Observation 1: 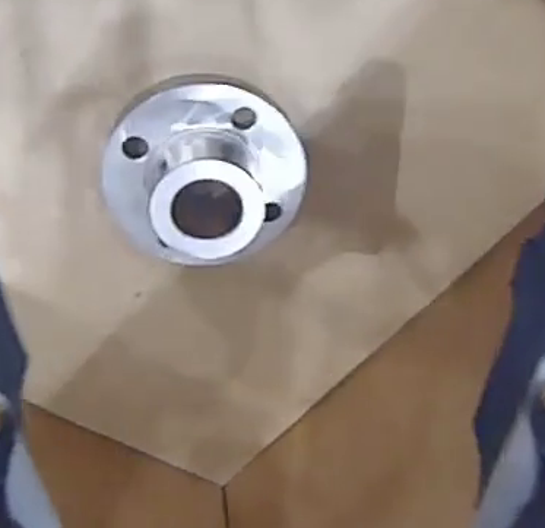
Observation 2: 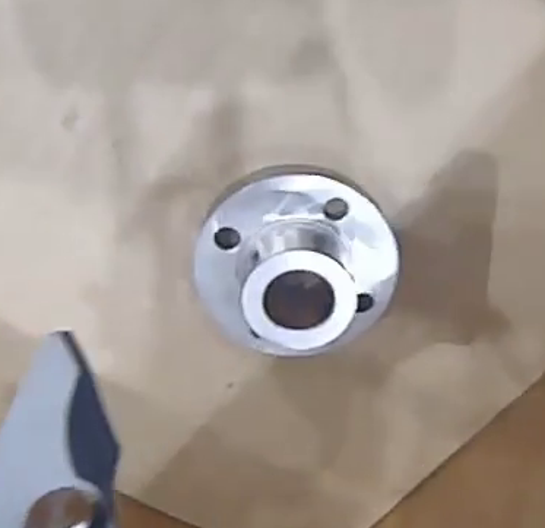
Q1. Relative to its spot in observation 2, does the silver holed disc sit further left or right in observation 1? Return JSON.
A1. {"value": "left"}

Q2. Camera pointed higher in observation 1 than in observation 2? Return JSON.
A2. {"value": "no"}

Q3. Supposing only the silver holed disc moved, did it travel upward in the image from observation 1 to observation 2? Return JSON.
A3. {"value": "no"}

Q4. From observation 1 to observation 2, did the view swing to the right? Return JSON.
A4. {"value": "no"}

